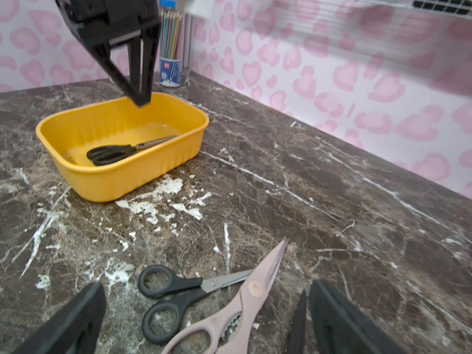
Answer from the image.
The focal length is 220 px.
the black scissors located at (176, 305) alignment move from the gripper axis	Left by 3 cm, down by 12 cm.
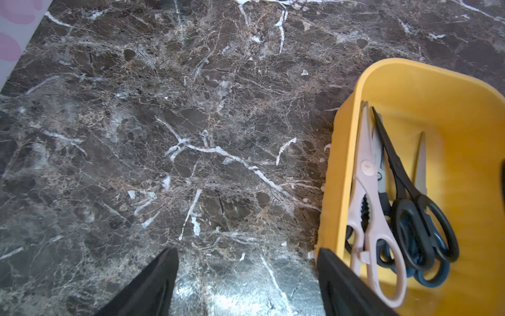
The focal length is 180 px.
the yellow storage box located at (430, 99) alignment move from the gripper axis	Right by 21 cm, up by 5 cm.
